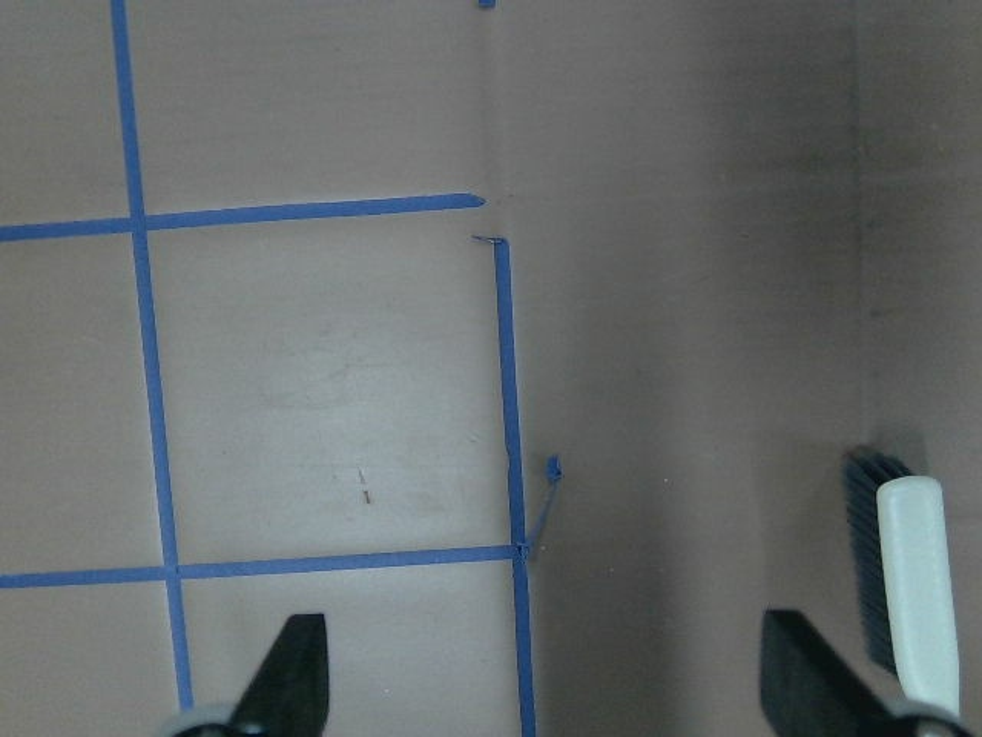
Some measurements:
In the left-right direction, how far is the brush located at x=909, y=576 from the fingers?
[A] 23.6 centimeters to the left
[B] 23.6 centimeters to the right
[B] 23.6 centimeters to the right
How far does the camera sit from the brush located at x=909, y=576?
[A] 60.7 centimeters
[B] 85.7 centimeters
[C] 43.0 centimeters
[C] 43.0 centimeters
